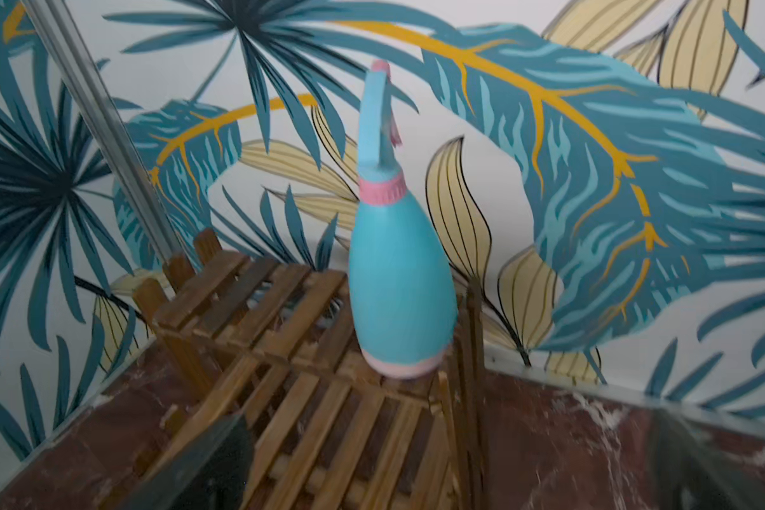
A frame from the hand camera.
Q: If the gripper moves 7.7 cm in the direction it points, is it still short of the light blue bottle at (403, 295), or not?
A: yes
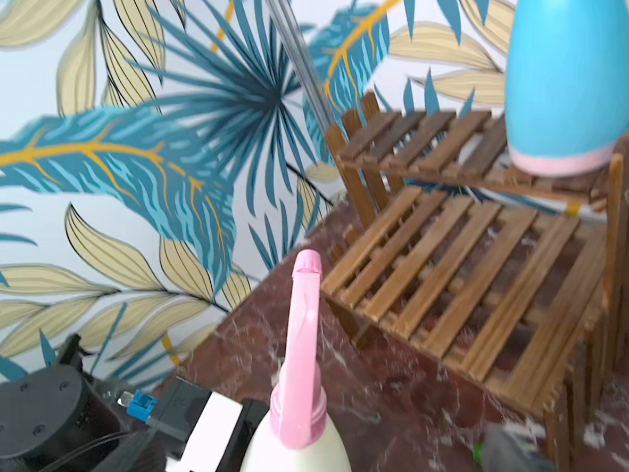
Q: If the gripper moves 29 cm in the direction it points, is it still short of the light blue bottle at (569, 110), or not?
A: no
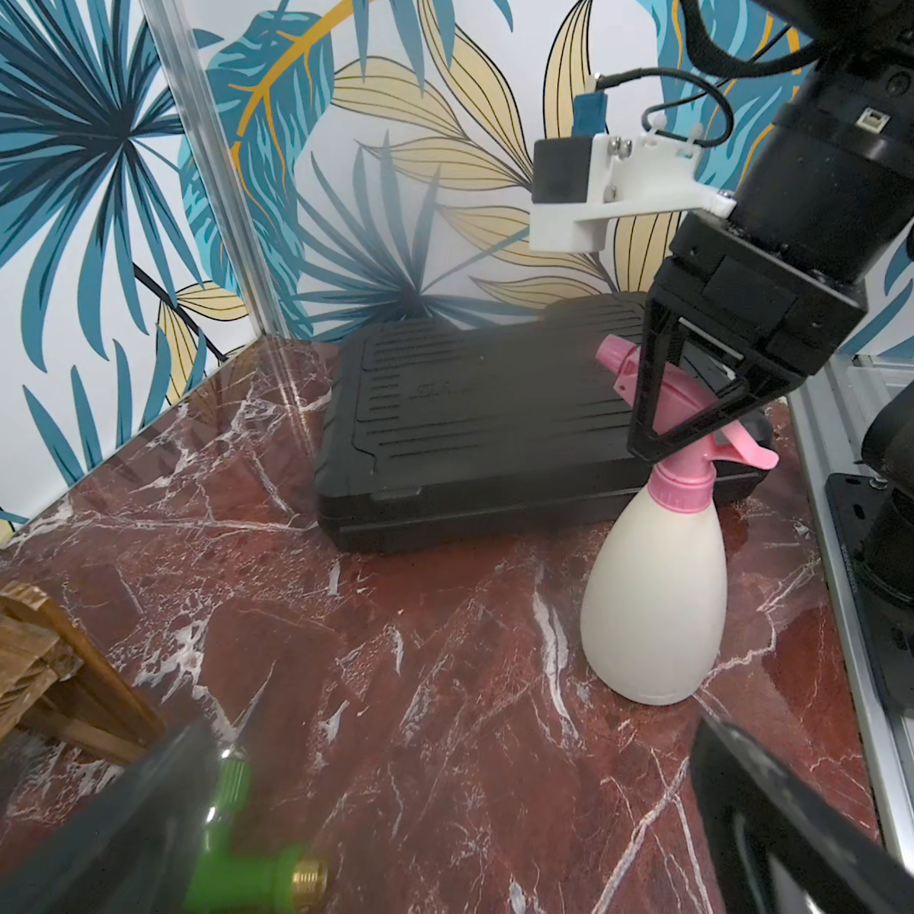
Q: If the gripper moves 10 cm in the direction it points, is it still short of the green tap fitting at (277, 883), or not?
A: no
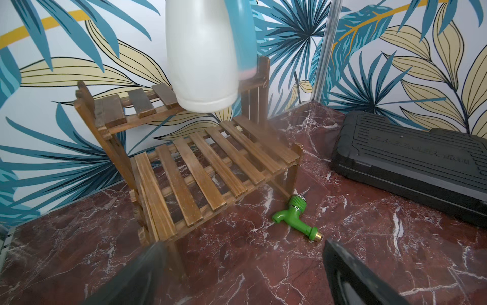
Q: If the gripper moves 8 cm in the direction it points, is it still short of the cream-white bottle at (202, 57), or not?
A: yes
